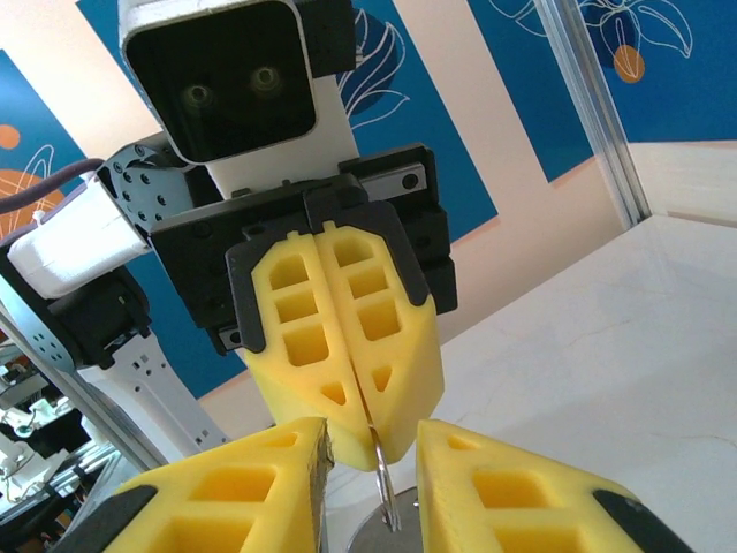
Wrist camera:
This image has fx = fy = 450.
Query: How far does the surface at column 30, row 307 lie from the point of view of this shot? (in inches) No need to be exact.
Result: Maybe 15 inches.
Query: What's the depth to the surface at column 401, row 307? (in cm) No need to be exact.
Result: 12 centimetres from the camera.
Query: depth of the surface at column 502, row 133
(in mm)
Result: The surface at column 502, row 133 sits about 789 millimetres away.
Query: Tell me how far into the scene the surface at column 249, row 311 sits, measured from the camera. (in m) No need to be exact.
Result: I'd say 0.12 metres.
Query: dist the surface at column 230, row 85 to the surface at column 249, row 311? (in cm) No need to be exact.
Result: About 6 centimetres apart.
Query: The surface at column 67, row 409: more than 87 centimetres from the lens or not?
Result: Yes.
